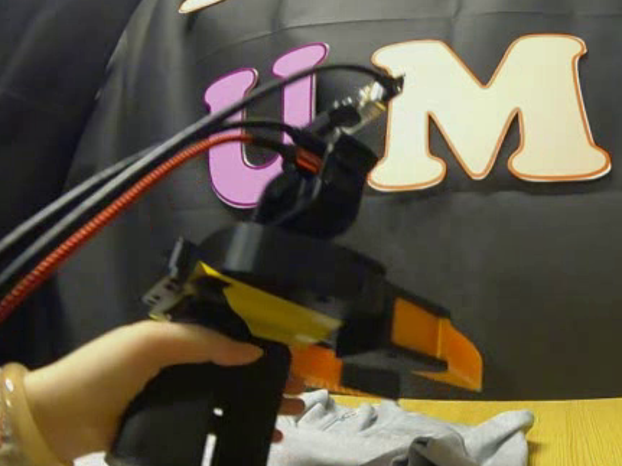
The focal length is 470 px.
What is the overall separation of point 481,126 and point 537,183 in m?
0.134

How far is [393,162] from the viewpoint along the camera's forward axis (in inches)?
27.88

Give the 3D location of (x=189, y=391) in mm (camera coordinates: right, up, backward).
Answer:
(-63, -81, -206)

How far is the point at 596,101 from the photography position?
1.892 feet

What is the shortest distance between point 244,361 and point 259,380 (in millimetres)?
14

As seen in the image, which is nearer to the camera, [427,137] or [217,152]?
[427,137]

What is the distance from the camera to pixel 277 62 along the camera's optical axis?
84.9 cm

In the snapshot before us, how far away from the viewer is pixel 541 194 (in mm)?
596

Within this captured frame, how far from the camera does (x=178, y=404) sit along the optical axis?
199 mm

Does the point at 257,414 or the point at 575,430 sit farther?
the point at 575,430

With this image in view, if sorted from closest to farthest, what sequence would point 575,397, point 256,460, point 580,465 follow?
point 256,460 < point 580,465 < point 575,397

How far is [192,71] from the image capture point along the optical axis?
3.172 feet

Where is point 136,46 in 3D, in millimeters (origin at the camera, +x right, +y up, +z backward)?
(-492, 525, -1034)

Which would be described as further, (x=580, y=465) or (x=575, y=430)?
(x=575, y=430)

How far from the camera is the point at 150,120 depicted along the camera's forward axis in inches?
39.26

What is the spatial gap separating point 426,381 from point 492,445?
1.098 feet

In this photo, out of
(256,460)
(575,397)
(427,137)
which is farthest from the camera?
(427,137)

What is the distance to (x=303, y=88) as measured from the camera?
80.1 cm

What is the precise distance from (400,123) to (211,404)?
2.001 feet

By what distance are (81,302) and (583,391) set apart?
1.027 m

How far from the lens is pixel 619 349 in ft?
1.693

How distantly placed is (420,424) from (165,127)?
0.836 metres

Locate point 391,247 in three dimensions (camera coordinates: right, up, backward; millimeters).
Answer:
(122, -25, -698)
